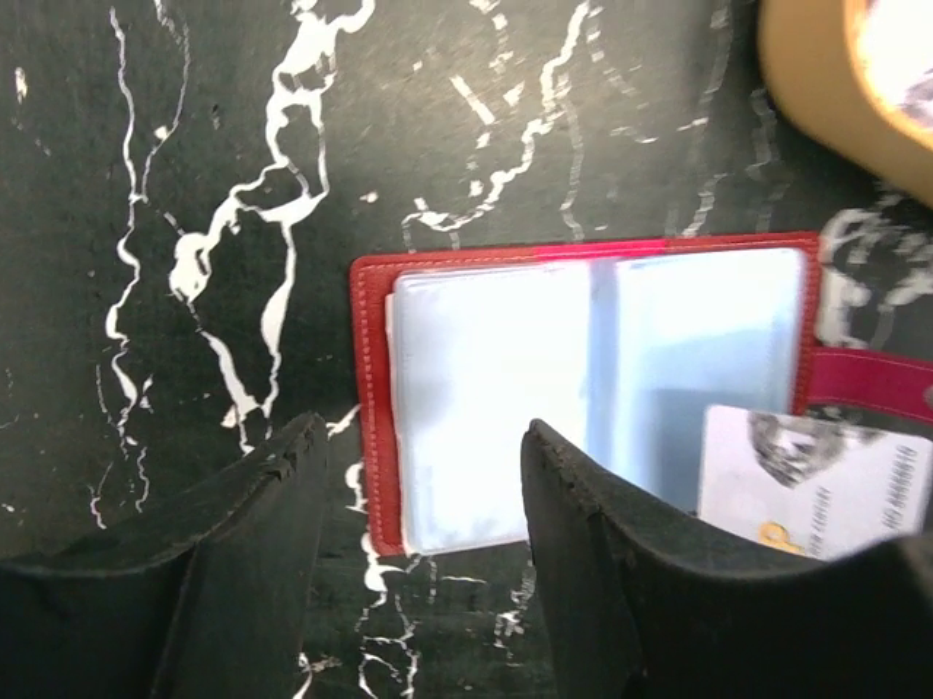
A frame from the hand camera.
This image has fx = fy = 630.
Input: After a left-right mirror of this image, would the part of the red card holder located at (926, 392) sit in the right or left half?
Output: left
Input: Does the white credit card located at (814, 484) lie within pixel columns 0 to width / 2?
Output: no
Input: Do you agree or disagree: the gripper isn't to the right of the white credit card located at (814, 484) in the wrist camera image.
Output: agree
